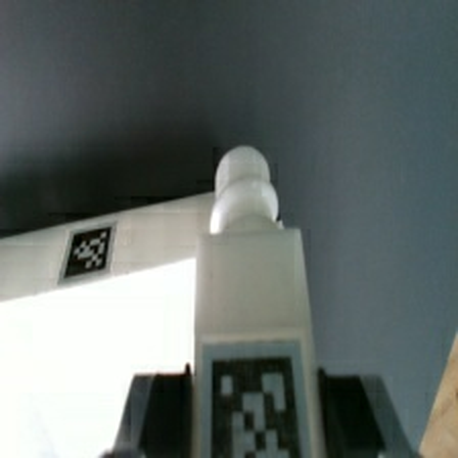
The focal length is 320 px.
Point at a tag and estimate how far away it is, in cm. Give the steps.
Pixel: (88, 248)
Edges: (67, 250), (110, 257)
Apparent size = √((110 - 67)² + (257 - 250)²) = 44 px
Actual size ≈ 2.3 cm
Depth = focal length × actual size / apparent size = 320 × 2.3 / 44 = 16.7 cm
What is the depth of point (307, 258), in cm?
21.1
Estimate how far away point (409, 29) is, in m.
0.167
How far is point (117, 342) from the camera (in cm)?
20.7
